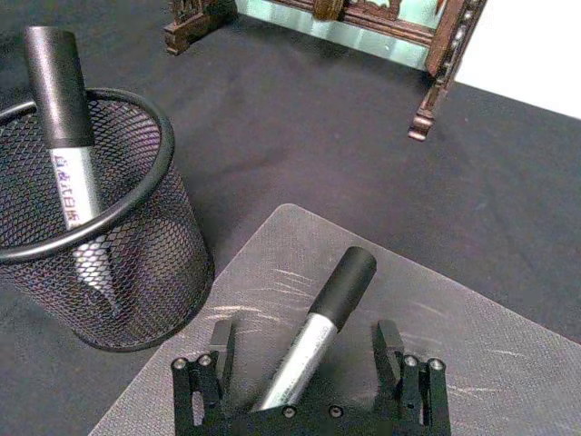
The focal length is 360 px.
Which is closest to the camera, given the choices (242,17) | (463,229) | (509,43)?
(463,229)

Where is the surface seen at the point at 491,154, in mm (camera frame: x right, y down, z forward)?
(156, -49, 272)

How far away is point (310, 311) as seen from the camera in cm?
18.0

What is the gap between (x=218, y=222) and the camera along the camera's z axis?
232mm

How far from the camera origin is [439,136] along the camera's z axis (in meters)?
0.284

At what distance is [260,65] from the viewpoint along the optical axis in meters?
0.343

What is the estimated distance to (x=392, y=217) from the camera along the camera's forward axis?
0.235 meters

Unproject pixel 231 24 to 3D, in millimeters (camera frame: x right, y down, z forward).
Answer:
(-62, -214, 391)

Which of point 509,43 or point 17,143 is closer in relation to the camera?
point 17,143

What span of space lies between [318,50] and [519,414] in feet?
1.101

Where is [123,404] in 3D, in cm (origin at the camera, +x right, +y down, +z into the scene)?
(-7.7, 8.7, 16.5)

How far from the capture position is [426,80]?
33.0 cm

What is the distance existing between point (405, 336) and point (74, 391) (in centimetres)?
16.6

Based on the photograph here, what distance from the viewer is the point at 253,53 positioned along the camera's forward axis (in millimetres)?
356

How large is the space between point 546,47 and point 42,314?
394 millimetres

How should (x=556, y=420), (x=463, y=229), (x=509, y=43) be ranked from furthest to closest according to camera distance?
1. (x=509, y=43)
2. (x=463, y=229)
3. (x=556, y=420)

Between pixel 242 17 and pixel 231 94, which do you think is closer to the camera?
pixel 231 94

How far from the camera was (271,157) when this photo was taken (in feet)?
0.880

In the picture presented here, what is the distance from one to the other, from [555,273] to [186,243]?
0.694ft

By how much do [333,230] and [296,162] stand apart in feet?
0.217

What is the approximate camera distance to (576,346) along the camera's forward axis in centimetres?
18.5

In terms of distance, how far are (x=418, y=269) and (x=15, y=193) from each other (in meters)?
0.207

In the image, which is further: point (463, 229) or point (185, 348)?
point (463, 229)
